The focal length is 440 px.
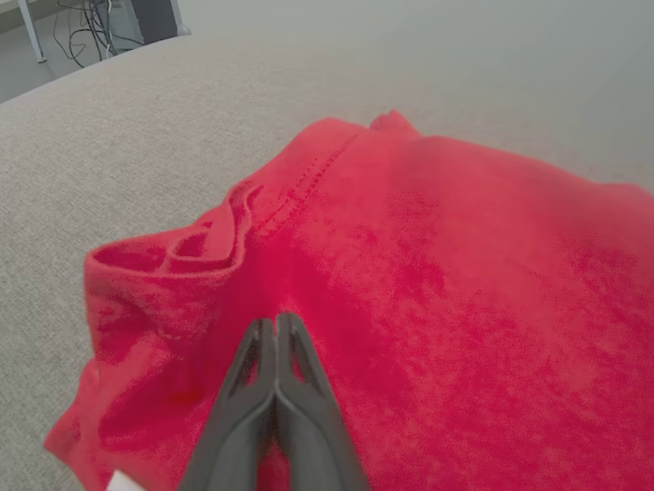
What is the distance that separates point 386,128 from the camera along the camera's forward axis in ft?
0.567

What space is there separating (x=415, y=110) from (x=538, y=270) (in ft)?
0.635

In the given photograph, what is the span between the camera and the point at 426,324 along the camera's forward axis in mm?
98

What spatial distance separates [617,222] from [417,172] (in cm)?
5.0

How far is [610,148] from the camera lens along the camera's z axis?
8.94 inches

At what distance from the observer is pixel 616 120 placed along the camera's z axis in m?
0.250

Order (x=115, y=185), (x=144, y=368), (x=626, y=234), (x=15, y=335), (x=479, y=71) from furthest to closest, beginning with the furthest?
(x=479, y=71) → (x=115, y=185) → (x=15, y=335) → (x=626, y=234) → (x=144, y=368)

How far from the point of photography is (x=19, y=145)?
12.06 inches

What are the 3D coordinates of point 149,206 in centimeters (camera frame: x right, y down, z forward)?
(-9.3, -2.1, 22.4)

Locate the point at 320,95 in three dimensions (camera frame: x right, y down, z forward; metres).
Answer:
(-0.006, -0.101, 0.311)

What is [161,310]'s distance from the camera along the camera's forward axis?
8.4cm

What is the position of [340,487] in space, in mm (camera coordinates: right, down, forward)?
(2, 33, 58)

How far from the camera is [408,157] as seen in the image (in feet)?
0.461

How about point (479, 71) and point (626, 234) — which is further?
point (479, 71)

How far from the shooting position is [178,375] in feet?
0.293

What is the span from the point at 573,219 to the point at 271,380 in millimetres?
80

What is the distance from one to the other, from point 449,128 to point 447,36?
1.499 ft

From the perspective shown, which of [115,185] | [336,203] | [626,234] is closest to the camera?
[626,234]

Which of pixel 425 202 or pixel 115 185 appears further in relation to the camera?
pixel 115 185

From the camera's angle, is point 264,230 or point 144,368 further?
point 264,230

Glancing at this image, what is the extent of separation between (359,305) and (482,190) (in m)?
0.045

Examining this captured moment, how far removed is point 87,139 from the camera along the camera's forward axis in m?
0.296
